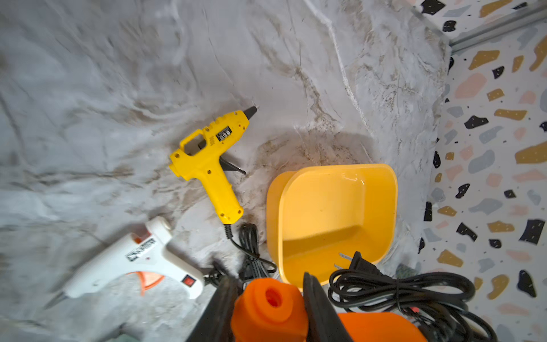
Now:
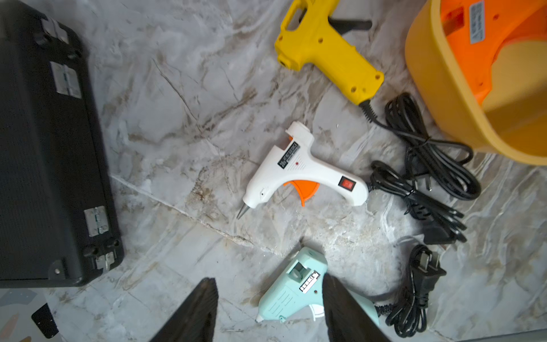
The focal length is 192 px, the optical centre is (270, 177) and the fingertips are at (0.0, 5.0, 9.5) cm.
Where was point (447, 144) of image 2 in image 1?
[266, 263]
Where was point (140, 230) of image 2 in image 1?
out of view
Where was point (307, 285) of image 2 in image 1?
out of view
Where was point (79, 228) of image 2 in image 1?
out of view
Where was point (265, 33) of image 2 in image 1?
[166, 128]
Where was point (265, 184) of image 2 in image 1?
[103, 274]
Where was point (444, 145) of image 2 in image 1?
[265, 263]
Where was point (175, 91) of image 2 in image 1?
[6, 115]
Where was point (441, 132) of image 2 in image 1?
[266, 249]
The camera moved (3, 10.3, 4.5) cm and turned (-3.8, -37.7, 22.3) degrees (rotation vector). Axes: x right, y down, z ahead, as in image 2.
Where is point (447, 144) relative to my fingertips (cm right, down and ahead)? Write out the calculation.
Same point in image 1: (266, 263)
Lens distortion: small, but non-square pixels can throw off triangulation
Depth by eye ≈ 18.1 cm
Right of the camera = (x - centre x) * depth / focal length = (447 - 270) * 18.1 / 192 = 16.7 cm
Down from the camera = (y - centre y) * depth / focal length = (144 - 177) * 18.1 / 192 = -3.1 cm
Offset = (right, down, depth) - fingertips = (16.7, -3.1, 18.1) - (0.0, 5.0, 9.5) = (16.7, -8.1, 8.6) cm
If I closed now, would that point be between the fingertips? no
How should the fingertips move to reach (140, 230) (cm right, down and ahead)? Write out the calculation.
Same point in image 1: out of view, so can't triangulate
Depth by eye ≈ 27.4 cm
Right of the camera ≈ -18.5 cm
Down from the camera ≈ 7.1 cm
Offset = (right, down, depth) - fingertips = (-18.5, 7.1, 27.4) - (0.0, 5.0, 9.5) = (-18.5, 2.1, 17.9) cm
If I closed now, would that point be between the fingertips? no
